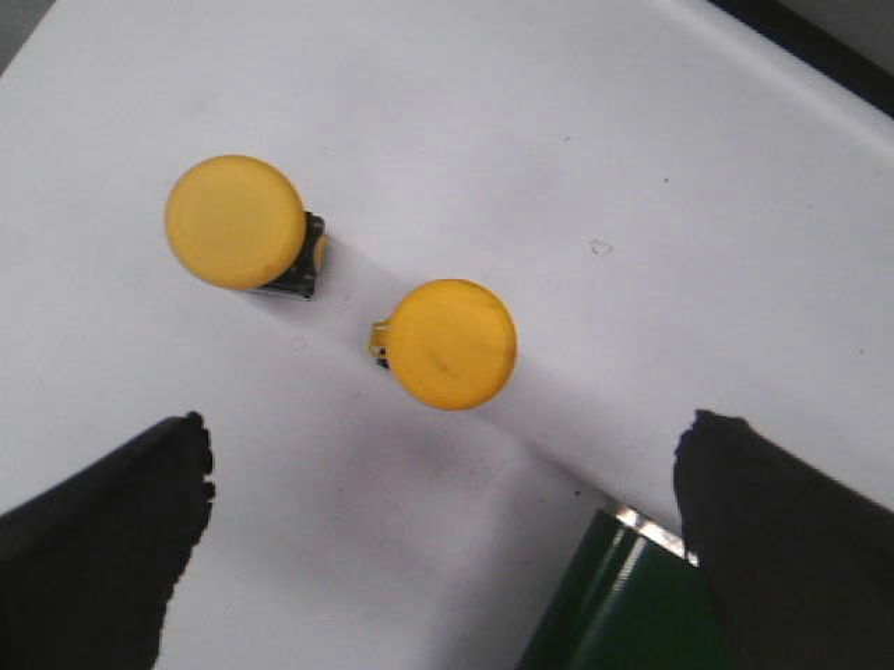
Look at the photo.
How much is the width of the yellow button at (x=233, y=217)?
A) 177mm
B) 37mm
C) 81mm
Answer: B
How far from the camera would you say the yellow button at (x=233, y=217) is?
A) 47mm
B) 389mm
C) 192mm
D) 95mm
Answer: C
